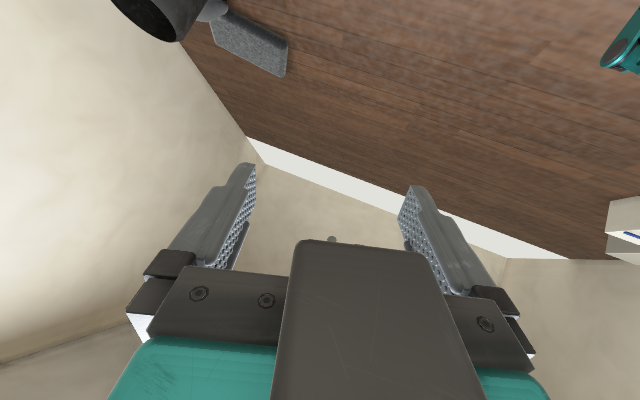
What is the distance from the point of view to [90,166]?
1781 millimetres

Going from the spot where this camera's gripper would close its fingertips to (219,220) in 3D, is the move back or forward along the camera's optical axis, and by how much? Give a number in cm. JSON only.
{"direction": "back", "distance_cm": 5.5}

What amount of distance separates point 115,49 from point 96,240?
1.485 m

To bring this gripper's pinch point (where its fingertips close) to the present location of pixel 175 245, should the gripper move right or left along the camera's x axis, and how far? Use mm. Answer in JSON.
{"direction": "left", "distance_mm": 59}

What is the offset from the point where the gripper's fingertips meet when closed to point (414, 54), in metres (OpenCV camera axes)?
(0.494, -0.767, 1.146)

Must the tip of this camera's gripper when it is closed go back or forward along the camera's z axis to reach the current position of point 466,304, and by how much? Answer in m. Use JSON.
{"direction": "back", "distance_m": 0.085}

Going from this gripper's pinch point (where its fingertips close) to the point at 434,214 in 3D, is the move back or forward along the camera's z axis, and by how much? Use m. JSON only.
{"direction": "back", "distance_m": 0.031}

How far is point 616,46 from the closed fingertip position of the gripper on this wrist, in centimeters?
93.9

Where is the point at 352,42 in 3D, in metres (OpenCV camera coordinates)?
(0.184, -0.889, 1.389)

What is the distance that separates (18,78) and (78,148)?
1.579 feet

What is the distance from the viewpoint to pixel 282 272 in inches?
172.44

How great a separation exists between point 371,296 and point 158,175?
285.9 centimetres

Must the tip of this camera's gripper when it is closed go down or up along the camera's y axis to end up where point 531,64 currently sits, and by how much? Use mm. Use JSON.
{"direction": "up", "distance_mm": 611}

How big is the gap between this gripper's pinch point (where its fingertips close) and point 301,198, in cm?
451.7

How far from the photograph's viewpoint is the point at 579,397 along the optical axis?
2.495m

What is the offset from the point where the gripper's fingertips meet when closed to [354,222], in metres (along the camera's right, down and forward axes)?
(0.627, 0.418, 4.363)

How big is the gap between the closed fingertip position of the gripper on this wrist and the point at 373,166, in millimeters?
2826

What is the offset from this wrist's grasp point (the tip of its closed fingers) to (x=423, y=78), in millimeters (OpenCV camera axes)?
(593, -700, 1268)

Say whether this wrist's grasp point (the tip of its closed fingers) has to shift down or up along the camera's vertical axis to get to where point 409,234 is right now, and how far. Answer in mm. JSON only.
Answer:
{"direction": "down", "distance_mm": 25}

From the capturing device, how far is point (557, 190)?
1915 millimetres
